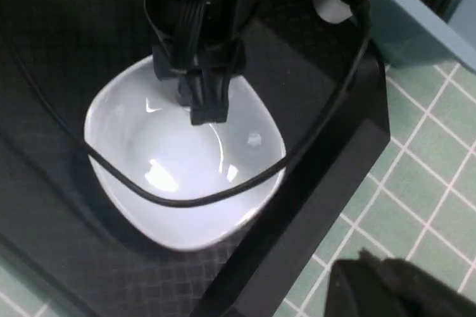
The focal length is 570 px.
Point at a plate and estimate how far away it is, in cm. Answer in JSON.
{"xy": [180, 167], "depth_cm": 39.7}
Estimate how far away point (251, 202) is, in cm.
39.7
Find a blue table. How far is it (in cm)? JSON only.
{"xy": [439, 167], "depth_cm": 45.5}
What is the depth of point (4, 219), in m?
0.373
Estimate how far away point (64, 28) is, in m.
0.408
